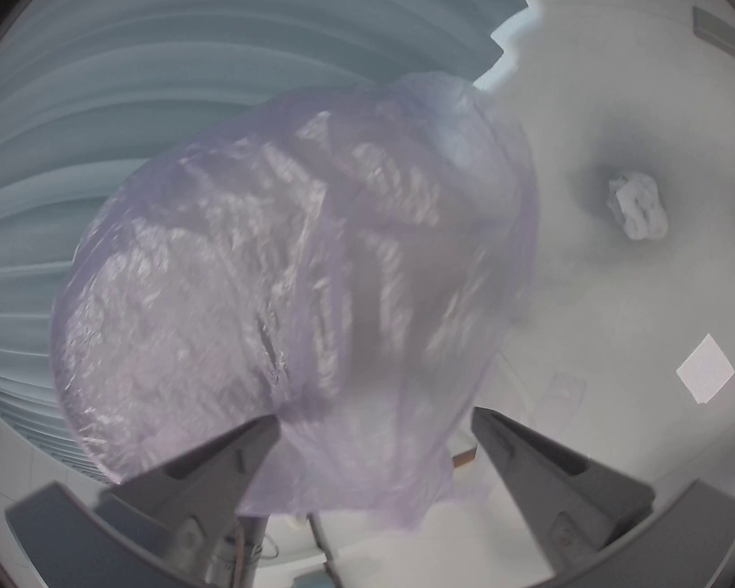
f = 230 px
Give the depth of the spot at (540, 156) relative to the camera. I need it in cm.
It's 33.4cm away.
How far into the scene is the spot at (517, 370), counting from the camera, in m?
Roughly 0.392m.
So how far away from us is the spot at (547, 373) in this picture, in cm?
33.5cm or so.
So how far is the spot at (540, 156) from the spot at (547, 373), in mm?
That's roughly 408mm.
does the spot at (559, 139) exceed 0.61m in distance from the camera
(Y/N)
N
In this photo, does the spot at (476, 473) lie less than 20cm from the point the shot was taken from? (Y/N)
N
